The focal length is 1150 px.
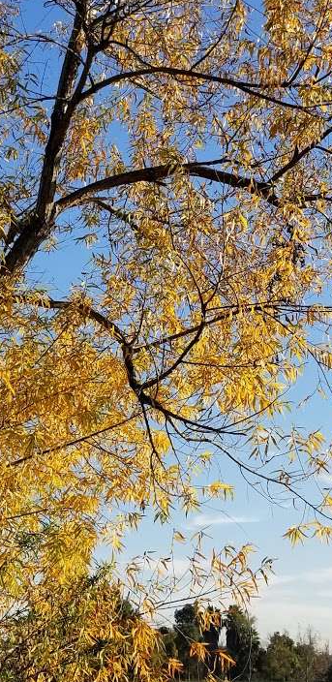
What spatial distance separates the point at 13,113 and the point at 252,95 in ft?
5.12

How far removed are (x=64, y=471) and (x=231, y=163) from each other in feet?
6.31

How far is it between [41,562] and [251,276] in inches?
71.8

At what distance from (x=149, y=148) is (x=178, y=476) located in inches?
82.1

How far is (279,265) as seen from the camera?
5726 millimetres

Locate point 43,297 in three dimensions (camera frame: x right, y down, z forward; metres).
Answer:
(-0.65, -0.23, 6.10)

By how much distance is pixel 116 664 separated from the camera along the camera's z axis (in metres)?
6.12

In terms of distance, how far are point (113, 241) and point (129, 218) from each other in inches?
9.1

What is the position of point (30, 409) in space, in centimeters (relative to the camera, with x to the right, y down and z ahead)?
(-68, 34, 589)

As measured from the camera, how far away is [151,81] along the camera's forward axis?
6.90m

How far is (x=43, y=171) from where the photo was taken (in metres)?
6.40

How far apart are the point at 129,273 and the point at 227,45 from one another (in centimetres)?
143

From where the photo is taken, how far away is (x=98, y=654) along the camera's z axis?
613 cm

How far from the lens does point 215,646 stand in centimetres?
606

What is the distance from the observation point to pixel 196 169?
20.0ft

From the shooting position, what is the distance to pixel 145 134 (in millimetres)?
7344

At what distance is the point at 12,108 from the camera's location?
6.59 metres

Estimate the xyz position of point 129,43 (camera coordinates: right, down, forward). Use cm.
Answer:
(-22, -179, 682)

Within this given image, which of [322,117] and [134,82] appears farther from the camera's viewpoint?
[134,82]
